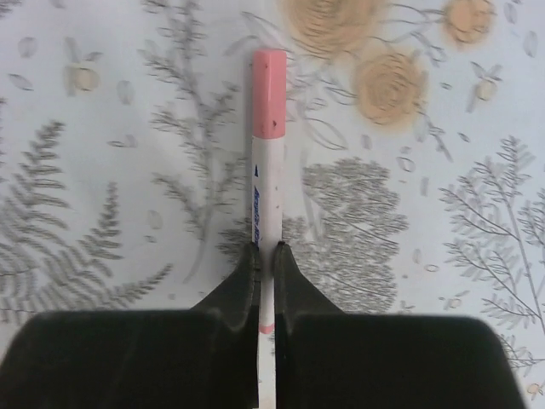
Would you say the spot at pixel <130, 233> is behind the spot at pixel <127, 49>, depth-wise, from the camera's view? Return a boolean.

true

How far from the camera would you say the pen near <268, 187> is in cm? A rough figure will do.

13 centimeters

distance from camera to the spot at pixel <352, 208> in cm? A rough figure will do.

15 centimeters

Give me the range from the camera to the spot at pixel <44, 37>. Give it in cm. A rough figure will do.

11 centimeters

what is distance of the spot at pixel <102, 164> to the camera
Give it in cm. A rough figure will do.

13 centimeters

How far is the spot at pixel <387, 223> from where the picture was taken in cm? A rough figure will do.

16 centimeters

Between the pen near <268, 187> and the spot at pixel <352, 208>, what's the distance in cm? A rough figure will do.

4 centimeters

Camera distance of the spot at pixel <441, 45> in cm? A rough figure will do.

13 centimeters

